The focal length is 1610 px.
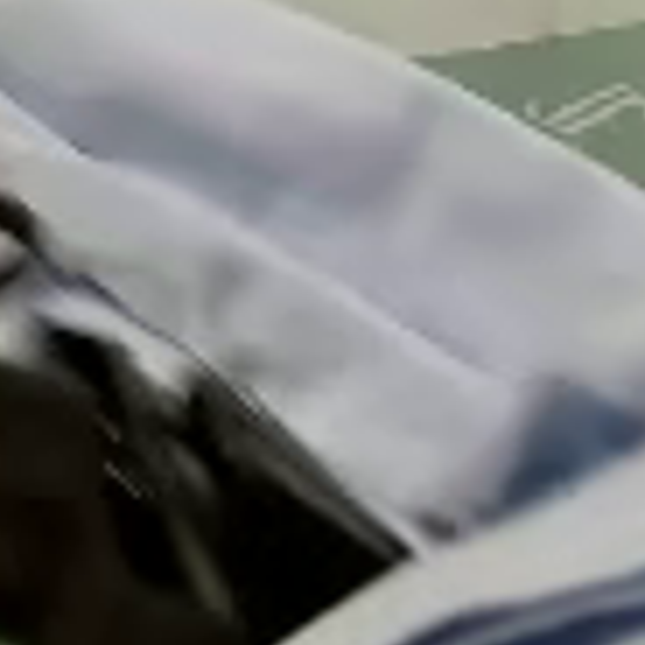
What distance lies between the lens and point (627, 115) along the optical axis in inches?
15.56

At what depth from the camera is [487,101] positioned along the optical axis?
1.351 ft

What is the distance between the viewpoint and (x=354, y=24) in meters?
0.429

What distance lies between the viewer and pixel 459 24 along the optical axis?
0.417m

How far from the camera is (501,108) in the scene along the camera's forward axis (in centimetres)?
40.9

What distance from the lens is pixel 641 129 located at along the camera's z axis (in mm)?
393
